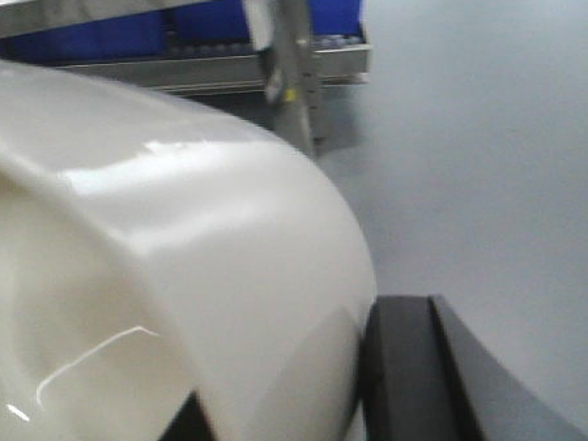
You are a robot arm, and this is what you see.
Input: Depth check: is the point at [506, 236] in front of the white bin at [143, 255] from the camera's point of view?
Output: no
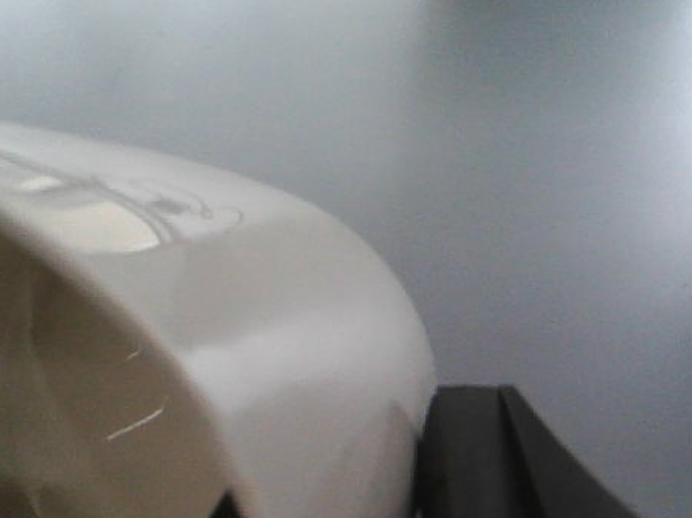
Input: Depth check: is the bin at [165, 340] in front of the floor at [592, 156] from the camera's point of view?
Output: yes
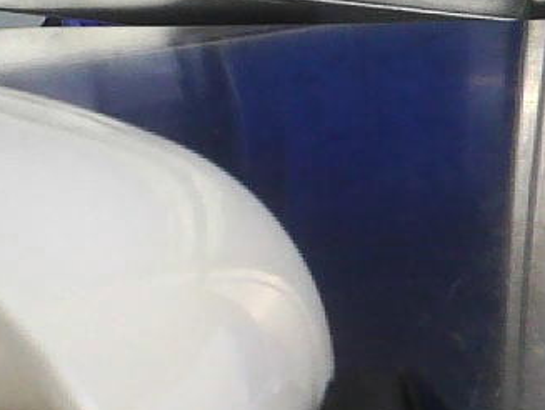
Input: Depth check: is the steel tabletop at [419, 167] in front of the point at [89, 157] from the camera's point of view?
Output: no
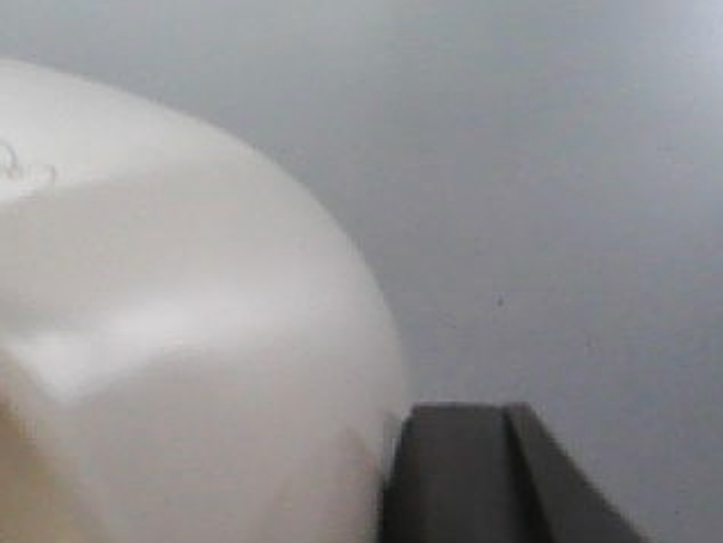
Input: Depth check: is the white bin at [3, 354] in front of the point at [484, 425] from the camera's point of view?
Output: yes
